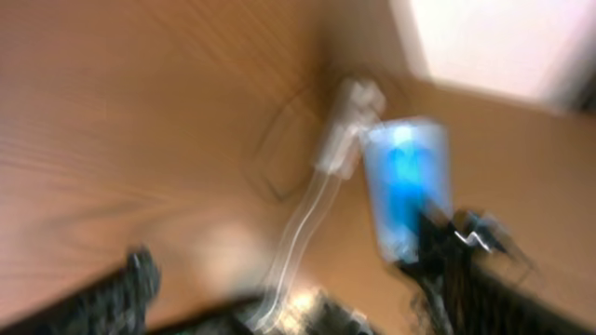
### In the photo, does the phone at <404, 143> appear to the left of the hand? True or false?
False

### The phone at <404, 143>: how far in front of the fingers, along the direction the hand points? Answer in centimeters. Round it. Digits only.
25

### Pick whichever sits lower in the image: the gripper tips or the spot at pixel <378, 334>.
The spot at pixel <378, 334>

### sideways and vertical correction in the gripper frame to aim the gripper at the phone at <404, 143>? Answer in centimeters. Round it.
right: 12; down: 5

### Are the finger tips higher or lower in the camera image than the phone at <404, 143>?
Lower

